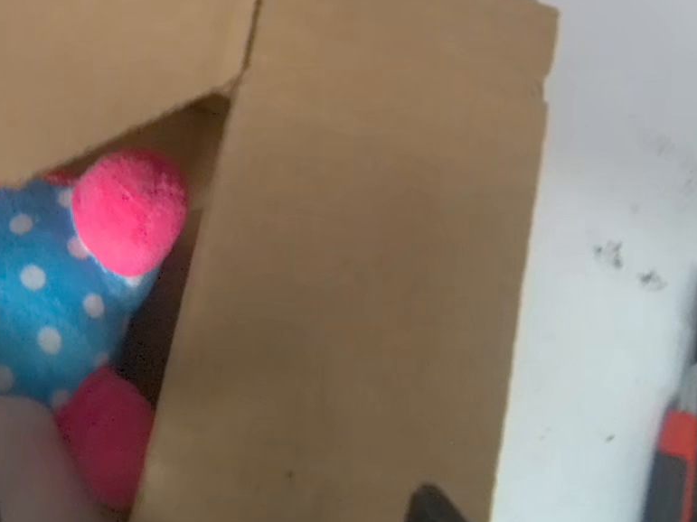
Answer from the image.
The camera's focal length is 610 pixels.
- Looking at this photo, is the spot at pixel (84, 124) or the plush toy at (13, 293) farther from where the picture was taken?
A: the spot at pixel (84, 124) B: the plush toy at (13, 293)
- B
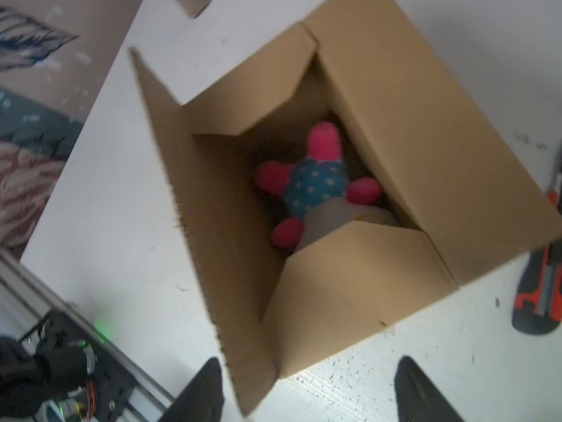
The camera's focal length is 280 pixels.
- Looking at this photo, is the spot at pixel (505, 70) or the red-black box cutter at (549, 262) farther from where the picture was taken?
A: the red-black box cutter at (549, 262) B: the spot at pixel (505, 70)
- B
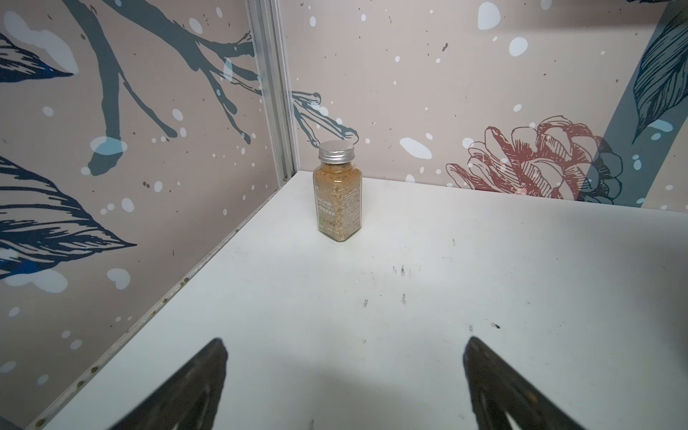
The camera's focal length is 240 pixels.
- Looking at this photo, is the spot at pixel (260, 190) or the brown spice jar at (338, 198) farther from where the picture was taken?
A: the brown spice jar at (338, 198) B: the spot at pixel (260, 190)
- B
